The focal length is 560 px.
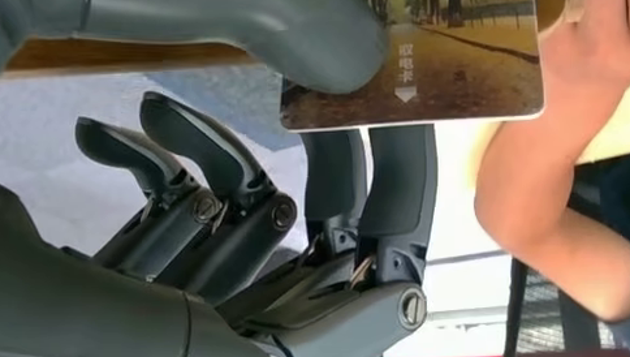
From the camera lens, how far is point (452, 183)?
421mm

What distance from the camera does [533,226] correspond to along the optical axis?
0.386 meters

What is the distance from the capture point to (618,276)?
15.71 inches

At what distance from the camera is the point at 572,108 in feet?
0.912

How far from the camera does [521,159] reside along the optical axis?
1.099 ft

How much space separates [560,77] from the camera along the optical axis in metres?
0.260

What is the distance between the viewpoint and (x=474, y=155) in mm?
385

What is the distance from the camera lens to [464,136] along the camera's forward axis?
365 mm
